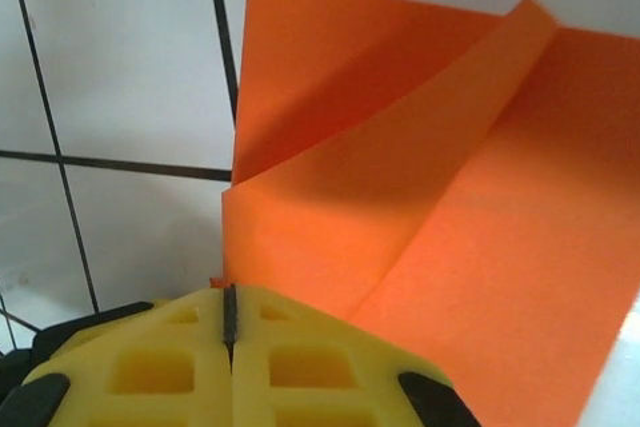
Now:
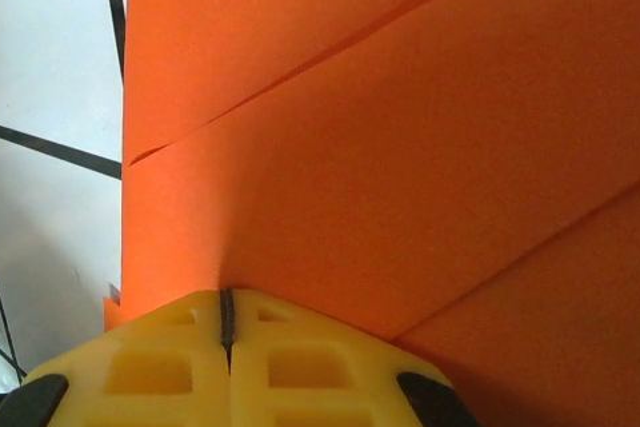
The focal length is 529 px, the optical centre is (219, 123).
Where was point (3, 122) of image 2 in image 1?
[117, 156]
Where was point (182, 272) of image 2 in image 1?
[279, 236]
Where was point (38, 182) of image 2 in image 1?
[148, 197]
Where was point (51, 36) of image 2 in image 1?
[169, 89]
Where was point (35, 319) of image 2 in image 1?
hidden
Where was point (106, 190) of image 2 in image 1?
[212, 191]
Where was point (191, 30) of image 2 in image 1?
[285, 75]
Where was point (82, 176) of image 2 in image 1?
[191, 185]
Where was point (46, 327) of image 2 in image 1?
hidden
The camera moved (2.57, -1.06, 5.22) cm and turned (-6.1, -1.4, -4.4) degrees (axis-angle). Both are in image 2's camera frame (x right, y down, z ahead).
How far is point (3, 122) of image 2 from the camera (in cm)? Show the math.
In image 1: (117, 156)
Lens distortion: small
Without the rotation = (117, 156) rotated by (6.1, 1.4, 4.4) degrees = (130, 92)
Parallax in x = 130 - 3 = 127 px
Pixels from centre = 130 - 219 = -89 px
Depth = (focal length · move right - pixels from centre · move ahead) / parallax = (529 · 2.57 - (-89) · 5.22) / 127 = (1359.53 - (-464.58)) / 127 = 1824.11 / 127 = 14.4 cm
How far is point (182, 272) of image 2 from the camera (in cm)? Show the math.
In image 1: (279, 236)
Lens distortion: small
Without the rotation = (279, 236) rotated by (6.1, 1.4, 4.4) degrees = (284, 183)
Parallax in x = 284 - 182 = 102 px
Pixels from centre = 284 - 219 = 65 px
Depth = (focal length · move right - pixels from centre · move ahead) / parallax = (529 · 2.57 - 65 · 5.22) / 102 = (1359.53 - 339.3) / 102 = 1020.23 / 102 = 10.0 cm
